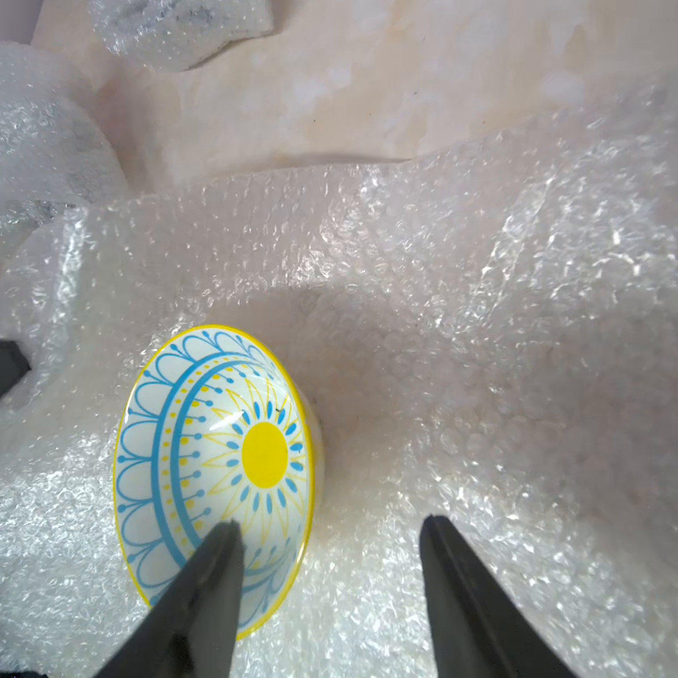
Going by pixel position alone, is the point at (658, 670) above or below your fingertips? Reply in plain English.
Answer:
The point at (658, 670) appears below the fingertips in the photo.
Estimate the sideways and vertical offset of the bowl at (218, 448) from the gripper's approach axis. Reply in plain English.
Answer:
The alignment correction needed for the bowl at (218, 448) in the tool frame is 0.064 m to the left and 0.060 m down.
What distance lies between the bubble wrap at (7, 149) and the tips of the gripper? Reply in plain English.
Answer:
0.363 m away.
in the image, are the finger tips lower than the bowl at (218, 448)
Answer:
Yes.
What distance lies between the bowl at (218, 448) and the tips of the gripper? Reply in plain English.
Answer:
0.130 m away.
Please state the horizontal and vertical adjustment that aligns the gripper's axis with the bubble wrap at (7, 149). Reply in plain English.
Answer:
You'd move 0.251 m to the left and 0.072 m up.
